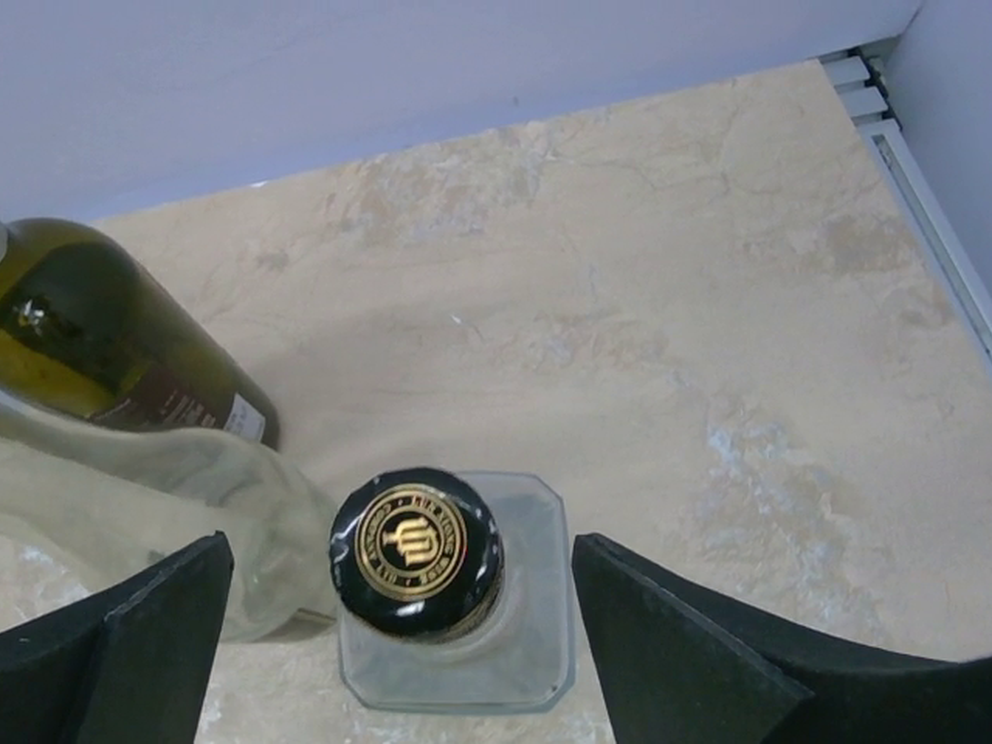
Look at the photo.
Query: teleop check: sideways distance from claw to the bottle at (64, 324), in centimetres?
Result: 11.7 centimetres to the left
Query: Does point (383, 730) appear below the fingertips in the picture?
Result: yes
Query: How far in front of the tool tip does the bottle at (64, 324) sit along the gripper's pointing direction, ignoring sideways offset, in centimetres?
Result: 10.3 centimetres
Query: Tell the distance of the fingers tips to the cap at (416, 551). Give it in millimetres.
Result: 40 millimetres
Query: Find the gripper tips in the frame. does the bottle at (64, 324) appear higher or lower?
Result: higher
